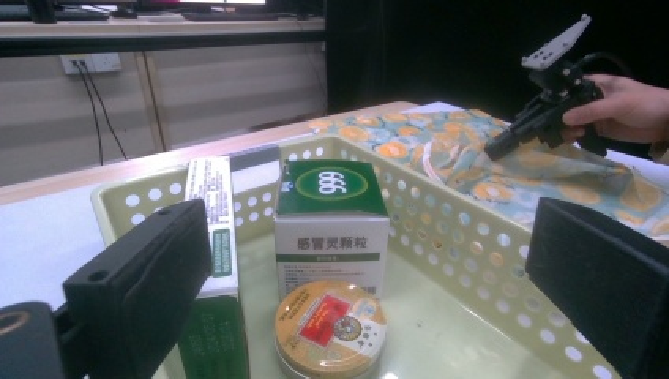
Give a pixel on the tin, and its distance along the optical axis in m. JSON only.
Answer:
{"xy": [328, 326], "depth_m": 0.212}

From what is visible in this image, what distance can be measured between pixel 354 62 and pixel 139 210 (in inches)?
55.86

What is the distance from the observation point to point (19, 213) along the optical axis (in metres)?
0.339

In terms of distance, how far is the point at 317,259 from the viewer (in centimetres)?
23.6

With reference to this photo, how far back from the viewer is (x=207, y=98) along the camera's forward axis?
4.989ft

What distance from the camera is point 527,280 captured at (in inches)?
8.53

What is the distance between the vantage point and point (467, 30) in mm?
1065

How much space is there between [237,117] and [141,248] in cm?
167.6

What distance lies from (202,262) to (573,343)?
8.80 inches

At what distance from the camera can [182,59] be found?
139.2 centimetres

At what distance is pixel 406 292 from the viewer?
27.0 centimetres

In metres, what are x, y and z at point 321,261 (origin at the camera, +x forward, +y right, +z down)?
(0.237, -0.010, 0.050)

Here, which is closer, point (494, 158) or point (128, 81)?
point (494, 158)

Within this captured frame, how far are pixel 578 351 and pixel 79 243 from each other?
39.4 cm

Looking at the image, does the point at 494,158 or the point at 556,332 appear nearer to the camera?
the point at 556,332

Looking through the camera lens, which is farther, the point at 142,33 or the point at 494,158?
the point at 142,33

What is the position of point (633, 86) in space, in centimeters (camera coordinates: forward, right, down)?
(39.1, 34.3, -11.9)

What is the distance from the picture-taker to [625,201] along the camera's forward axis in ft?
1.334
